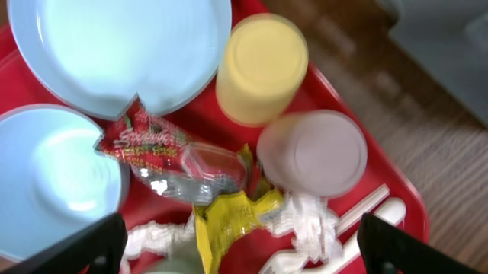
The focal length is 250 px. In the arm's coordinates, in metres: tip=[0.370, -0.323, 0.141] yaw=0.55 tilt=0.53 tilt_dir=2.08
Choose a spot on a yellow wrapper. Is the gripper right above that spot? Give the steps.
Yellow wrapper: at (227, 219)
Where the gripper would land: (239, 189)
Error right in the picture: about -0.009 m
Error up in the picture: about -0.024 m
Picture right, in the arm's axes = (cos(yaw), sin(yaw)) = (cos(0.55), sin(0.55)) = (0.853, 0.523)
Picture up, in the arm's axes = (-sin(yaw), cos(yaw)) = (-0.523, 0.853)
Move = error right * picture right + error up * picture up = -0.009 * (0.853, 0.523) + (-0.024) * (-0.523, 0.853) = (0.005, -0.025) m
Goal = tip + move = (0.370, -0.323) + (0.005, -0.025) = (0.375, -0.348) m
Length of the move = sqrt(0.005^2 + (-0.025)^2) = 0.025 m
Lined up (within 0.02 m)? 0.025 >= 0.02, so no
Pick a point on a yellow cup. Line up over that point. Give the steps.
Yellow cup: at (264, 61)
Where the gripper would land: (239, 189)
Error right in the picture: about 0.016 m
Error up in the picture: about 0.087 m
Picture right, in the arm's axes = (cos(yaw), sin(yaw)) = (cos(0.55), sin(0.55)) = (0.853, 0.523)
Picture up, in the arm's axes = (-sin(yaw), cos(yaw)) = (-0.523, 0.853)
Move = error right * picture right + error up * picture up = 0.016 * (0.853, 0.523) + 0.087 * (-0.523, 0.853) = (-0.032, 0.083) m
Goal = tip + move = (0.370, -0.323) + (-0.032, 0.083) = (0.338, -0.240) m
Length of the move = sqrt((-0.032)^2 + 0.083^2) = 0.089 m
Lined up already (within 0.02 m)? 0.089 >= 0.02, so no
